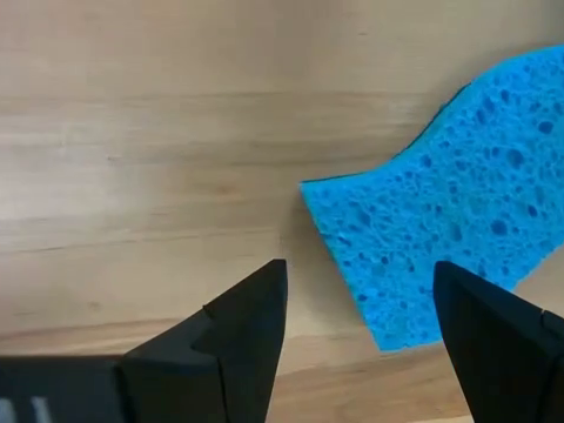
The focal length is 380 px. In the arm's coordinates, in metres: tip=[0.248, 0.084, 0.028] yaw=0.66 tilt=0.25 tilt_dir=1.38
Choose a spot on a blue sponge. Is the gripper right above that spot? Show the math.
Blue sponge: at (489, 252)
Going straight down, the gripper lands at: (357, 268)
Error right in the picture ≈ 0.044 m
Error up in the picture ≈ 0.003 m
Picture right, in the arm's axes = (cos(yaw), sin(yaw)) = (cos(0.66), sin(0.66)) = (0.790, 0.613)
Picture up, in the arm's axes = (-sin(yaw), cos(yaw)) = (-0.613, 0.790)
Move = error right * picture right + error up * picture up = 0.044 * (0.790, 0.613) + 0.003 * (-0.613, 0.790) = (0.033, 0.029) m
New position = tip + move = (0.248, 0.084) + (0.033, 0.029) = (0.281, 0.113) m
Distance to move = sqrt(0.033^2 + 0.029^2) = 0.044 m
Lined up (within 0.02 m)? 0.044 >= 0.02, so no
